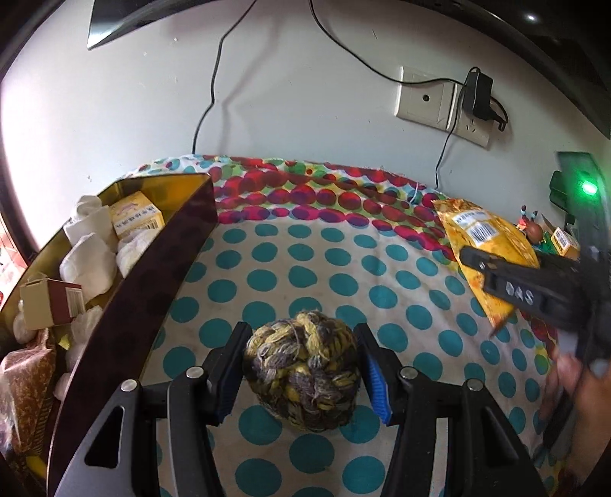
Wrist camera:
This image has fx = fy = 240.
**Question:** Looking at this photo, what's the depth of the storage box located at (x=160, y=275)?
Options: 5.8 in | 4.0 in | 1.9 in | 2.8 in
**Answer:** 5.8 in

**Question:** What's the depth to the dotted cloth located at (x=306, y=268)?
Options: 2.7 in | 3.9 in | 5.6 in | 8.0 in
**Answer:** 8.0 in

**Question:** Point (x=290, y=244) or point (x=236, y=114): which one is nearer the camera?
Options: point (x=236, y=114) | point (x=290, y=244)
**Answer:** point (x=290, y=244)

**Question:** What's the distance to point (x=461, y=117) from the camera position?
Options: 18.9 in | 9.6 in | 4.9 in | 2.5 in
**Answer:** 9.6 in

**Question:** Looking at this photo, is point (x=122, y=351) farther from the camera than point (x=112, y=230)?
Options: Yes | No
**Answer:** No

**Question:** Tell me if point (x=296, y=406) is beyond 6 in from the camera.
Options: Yes | No
**Answer:** No

**Question:** How far off is the storage box located at (x=160, y=275) from the dotted cloth located at (x=306, y=268)?
Options: 10.1 in | 4.7 in | 21.8 in
**Answer:** 4.7 in

